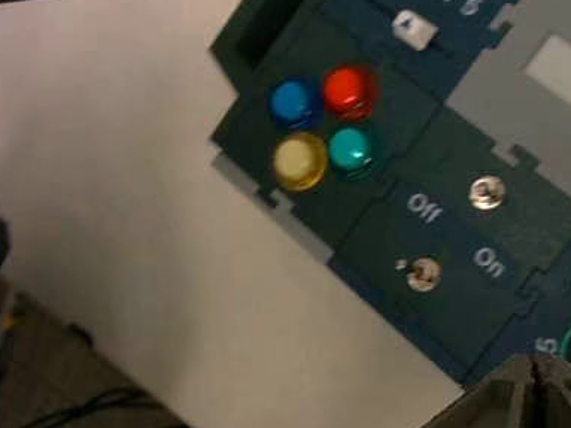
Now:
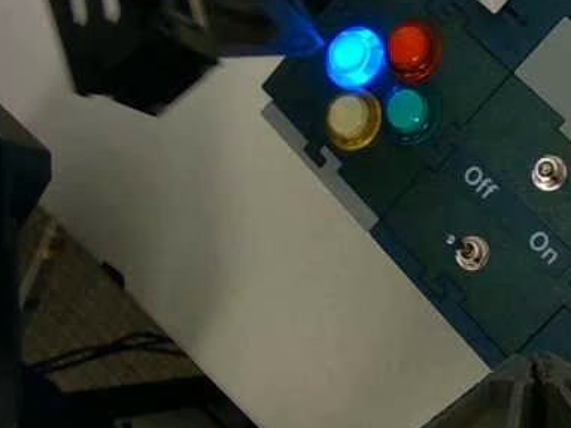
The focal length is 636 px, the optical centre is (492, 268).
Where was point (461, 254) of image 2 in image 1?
[414, 277]
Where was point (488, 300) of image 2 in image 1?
[443, 317]
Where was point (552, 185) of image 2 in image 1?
[491, 203]
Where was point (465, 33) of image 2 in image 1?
[396, 71]
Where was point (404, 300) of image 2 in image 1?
[369, 326]
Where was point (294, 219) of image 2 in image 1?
[255, 261]
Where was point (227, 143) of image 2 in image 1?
[182, 195]
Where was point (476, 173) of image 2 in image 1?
[420, 200]
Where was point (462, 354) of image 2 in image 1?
[426, 370]
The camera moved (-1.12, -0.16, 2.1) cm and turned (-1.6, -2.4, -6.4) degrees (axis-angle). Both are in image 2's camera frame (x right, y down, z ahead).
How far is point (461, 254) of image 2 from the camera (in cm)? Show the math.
In image 1: (414, 277)
Lens distortion: small
With the camera's turn undone = (414, 277) rotated by (1.6, 2.4, 6.4) degrees = (441, 252)
Parallax in x = 441 - 461 = -20 px
Pixels from centre = 441 - 492 = -51 px
Depth = (focal length · move right - pixels from centre · move ahead) / parallax = (636 · (-1.12) - (-51) · 2.1) / (-20) = (-712.32 - (-107.1)) / (-20) = -605.22 / (-20) = 30.3 cm
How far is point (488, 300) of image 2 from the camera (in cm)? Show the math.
In image 1: (443, 317)
Lens distortion: small
With the camera's turn undone = (443, 317) rotated by (1.6, 2.4, 6.4) degrees = (466, 295)
Parallax in x = 466 - 488 = -22 px
Pixels from centre = 466 - 492 = -26 px
Depth = (focal length · move right - pixels from centre · move ahead) / parallax = (636 · (-1.12) - (-26) · 2.1) / (-22) = (-712.32 - (-54.6)) / (-22) = -657.72 / (-22) = 29.9 cm
